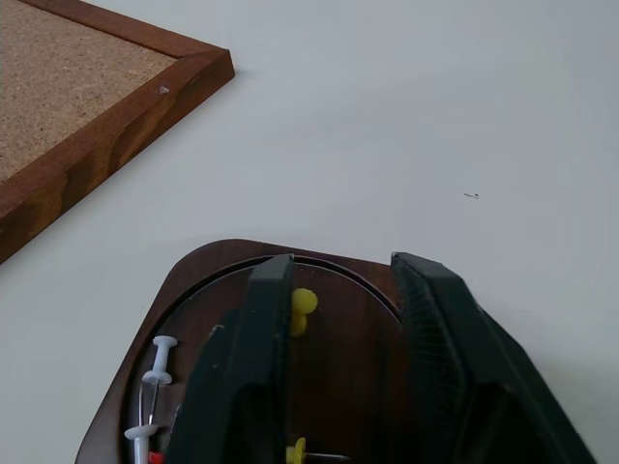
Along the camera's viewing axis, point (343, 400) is 0.101 m out.
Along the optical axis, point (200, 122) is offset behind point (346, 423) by 0.092 m.
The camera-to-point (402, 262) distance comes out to 0.097 m.
